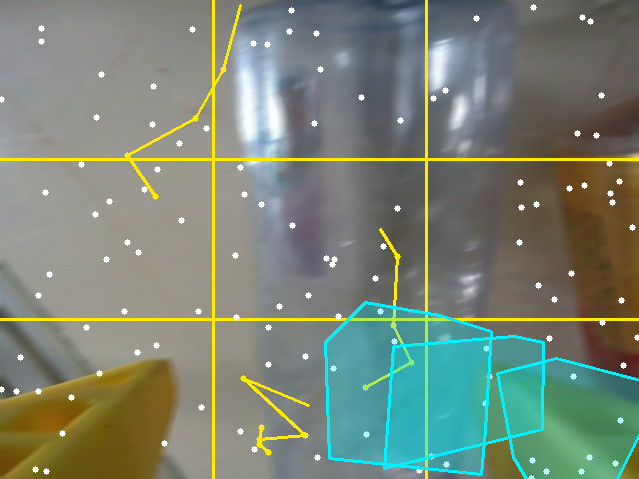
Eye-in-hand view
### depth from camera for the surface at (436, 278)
12.2 cm

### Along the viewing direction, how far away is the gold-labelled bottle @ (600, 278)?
8.3 cm

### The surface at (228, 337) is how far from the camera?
14.6 cm

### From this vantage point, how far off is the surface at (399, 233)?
11.8 cm

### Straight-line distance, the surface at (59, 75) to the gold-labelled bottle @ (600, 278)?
15.9 cm

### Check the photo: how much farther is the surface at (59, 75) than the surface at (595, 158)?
4.9 cm

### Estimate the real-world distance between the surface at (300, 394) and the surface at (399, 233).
7.2 cm

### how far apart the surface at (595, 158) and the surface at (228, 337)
12.4 cm

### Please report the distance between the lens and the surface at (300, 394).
14.5 cm

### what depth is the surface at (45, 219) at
14.2 cm

